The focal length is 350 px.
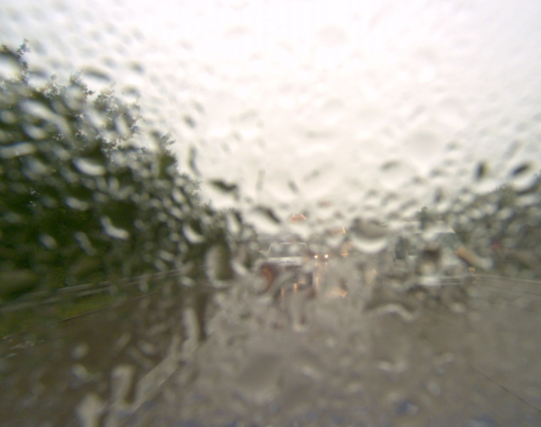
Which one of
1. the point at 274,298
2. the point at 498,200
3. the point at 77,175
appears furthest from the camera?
the point at 498,200

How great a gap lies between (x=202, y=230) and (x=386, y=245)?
1180 inches

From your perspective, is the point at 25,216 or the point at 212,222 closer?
the point at 25,216

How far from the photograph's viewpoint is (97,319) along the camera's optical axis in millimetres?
9680

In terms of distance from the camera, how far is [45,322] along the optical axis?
26.7 feet

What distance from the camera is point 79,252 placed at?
58.1 feet

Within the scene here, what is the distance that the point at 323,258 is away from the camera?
49001 millimetres

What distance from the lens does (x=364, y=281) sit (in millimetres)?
16372

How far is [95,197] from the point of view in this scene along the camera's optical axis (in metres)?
18.0

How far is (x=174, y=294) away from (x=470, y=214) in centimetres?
7244

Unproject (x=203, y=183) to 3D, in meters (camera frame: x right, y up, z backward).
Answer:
(-5.55, 2.32, -30.45)

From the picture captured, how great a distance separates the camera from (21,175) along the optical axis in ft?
51.1

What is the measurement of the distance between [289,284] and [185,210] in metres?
16.9

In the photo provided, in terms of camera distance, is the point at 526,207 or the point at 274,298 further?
the point at 526,207

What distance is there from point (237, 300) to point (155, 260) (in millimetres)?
14682

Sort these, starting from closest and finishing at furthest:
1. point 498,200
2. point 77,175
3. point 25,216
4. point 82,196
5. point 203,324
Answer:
point 203,324 → point 25,216 → point 82,196 → point 77,175 → point 498,200

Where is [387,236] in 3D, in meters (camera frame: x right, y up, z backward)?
(4.44, -0.91, -13.17)

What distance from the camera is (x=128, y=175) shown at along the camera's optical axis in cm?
2267

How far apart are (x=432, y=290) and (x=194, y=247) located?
27766 millimetres

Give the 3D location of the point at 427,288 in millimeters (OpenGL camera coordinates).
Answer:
(5246, -2521, -11346)

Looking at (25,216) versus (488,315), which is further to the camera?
(25,216)

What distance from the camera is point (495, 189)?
67.7 meters

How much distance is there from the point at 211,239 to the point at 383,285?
111 ft
